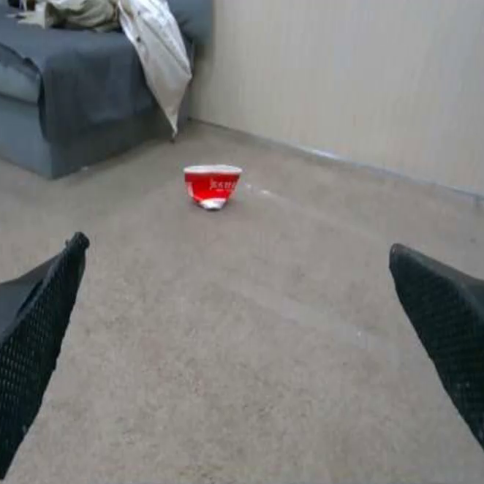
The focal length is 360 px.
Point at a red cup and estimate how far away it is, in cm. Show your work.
Pixel: (210, 183)
Edge pixels: (187, 187), (235, 187)
Apparent size = 235 - 187 = 48 px
Physical size ≈ 12.7 cm
Depth = focal length × physical size / apparent size = 360 × 12.7 / 48 = 95.2 cm
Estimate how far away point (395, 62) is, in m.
1.162
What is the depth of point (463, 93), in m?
1.103
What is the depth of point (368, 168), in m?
1.288
